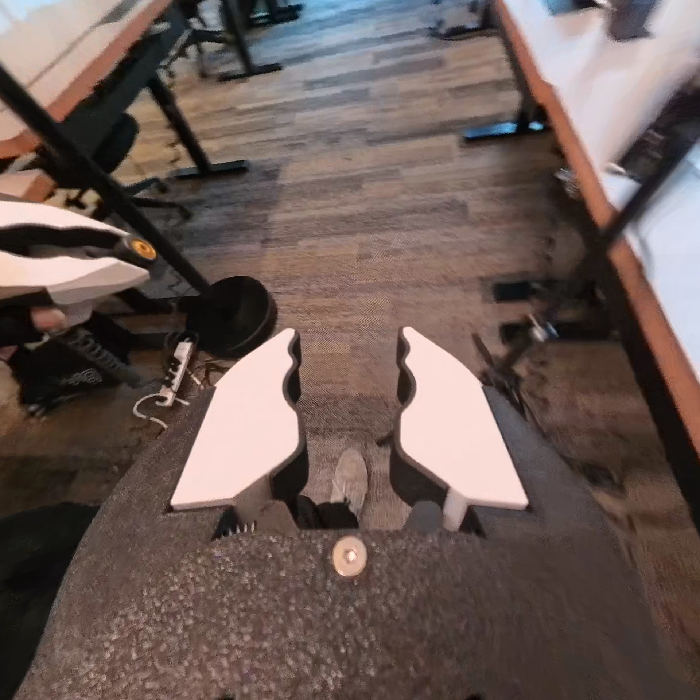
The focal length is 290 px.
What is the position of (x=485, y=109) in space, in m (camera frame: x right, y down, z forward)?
(0.767, -1.363, 1.667)

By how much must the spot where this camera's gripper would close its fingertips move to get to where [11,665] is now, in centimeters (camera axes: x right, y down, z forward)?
(-31.4, 30.1, 12.8)

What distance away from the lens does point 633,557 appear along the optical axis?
72.9 centimetres

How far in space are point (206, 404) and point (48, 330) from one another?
17.7 cm

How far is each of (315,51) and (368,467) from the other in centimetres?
321.6

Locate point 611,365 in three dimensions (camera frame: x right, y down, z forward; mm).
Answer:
(836, 51, 940)

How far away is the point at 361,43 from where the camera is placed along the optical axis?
7.687 ft

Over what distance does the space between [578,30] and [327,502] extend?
1223 mm

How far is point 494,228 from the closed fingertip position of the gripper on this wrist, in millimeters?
1389

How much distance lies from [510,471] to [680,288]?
0.370m

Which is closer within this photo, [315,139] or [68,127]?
[68,127]

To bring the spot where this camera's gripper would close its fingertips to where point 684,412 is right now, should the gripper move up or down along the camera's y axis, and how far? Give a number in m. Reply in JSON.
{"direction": "down", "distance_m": 0.063}

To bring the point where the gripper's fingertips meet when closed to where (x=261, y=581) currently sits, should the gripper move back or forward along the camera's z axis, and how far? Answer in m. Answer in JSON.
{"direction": "back", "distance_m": 0.098}

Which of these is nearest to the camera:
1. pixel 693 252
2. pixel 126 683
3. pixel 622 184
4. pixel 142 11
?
pixel 126 683

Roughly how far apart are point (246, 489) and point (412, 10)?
12.388 feet

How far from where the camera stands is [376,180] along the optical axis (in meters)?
1.548

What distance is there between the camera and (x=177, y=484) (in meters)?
0.065

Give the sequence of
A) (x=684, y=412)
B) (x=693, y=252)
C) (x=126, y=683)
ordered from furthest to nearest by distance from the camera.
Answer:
(x=693, y=252) → (x=684, y=412) → (x=126, y=683)

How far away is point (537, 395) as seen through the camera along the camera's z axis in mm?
936

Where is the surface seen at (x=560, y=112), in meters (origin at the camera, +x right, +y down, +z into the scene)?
(0.325, -0.366, 0.453)

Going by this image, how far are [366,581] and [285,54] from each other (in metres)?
3.579

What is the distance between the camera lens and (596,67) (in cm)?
48.0

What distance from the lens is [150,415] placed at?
1.137 m

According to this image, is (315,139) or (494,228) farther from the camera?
(315,139)

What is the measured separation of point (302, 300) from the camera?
1269 millimetres

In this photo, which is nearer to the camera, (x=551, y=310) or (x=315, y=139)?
(x=551, y=310)

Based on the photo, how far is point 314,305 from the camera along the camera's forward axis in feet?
4.087
